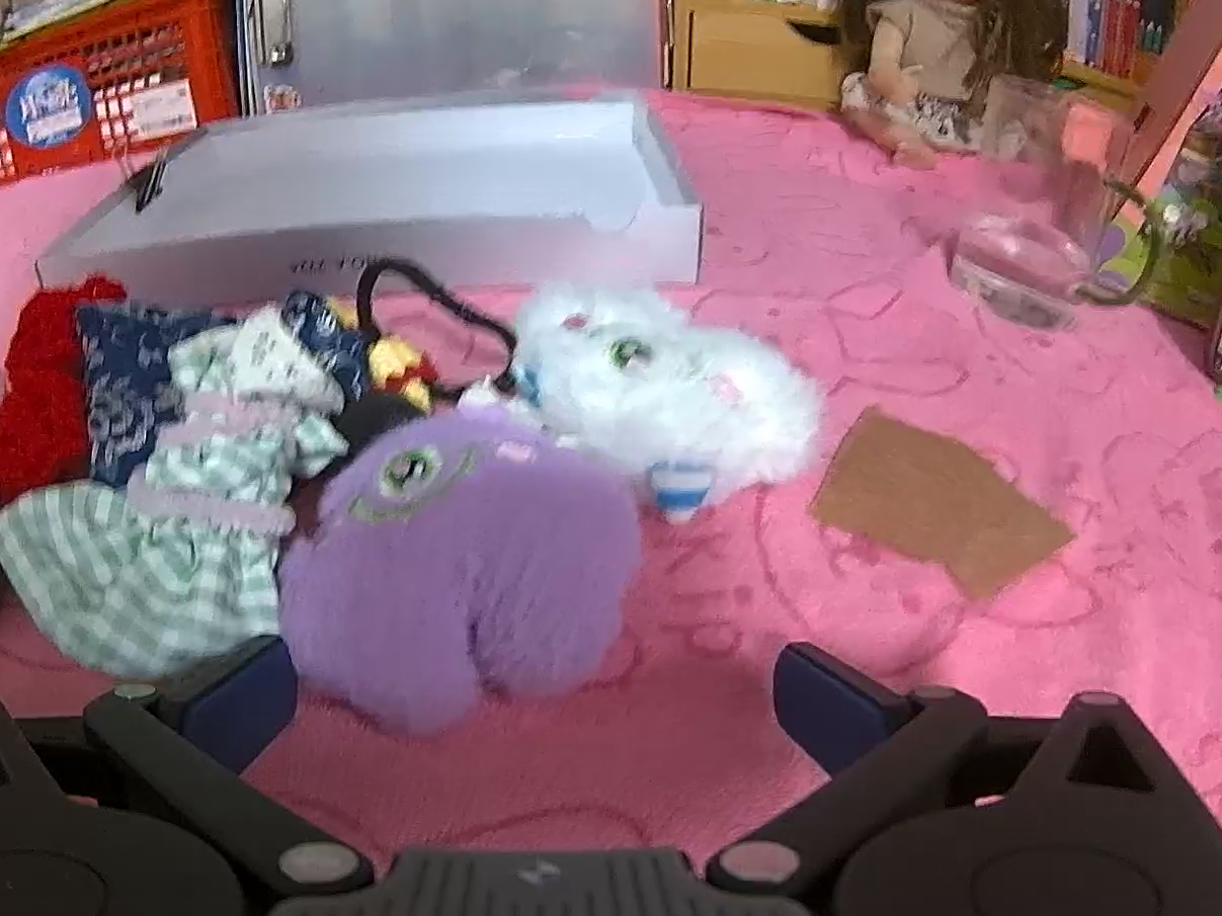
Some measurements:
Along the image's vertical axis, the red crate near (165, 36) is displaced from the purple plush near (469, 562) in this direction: up.
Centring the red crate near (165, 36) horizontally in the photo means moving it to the right.
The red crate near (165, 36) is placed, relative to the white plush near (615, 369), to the left in this shot.
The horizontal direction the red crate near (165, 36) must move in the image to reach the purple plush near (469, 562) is right.
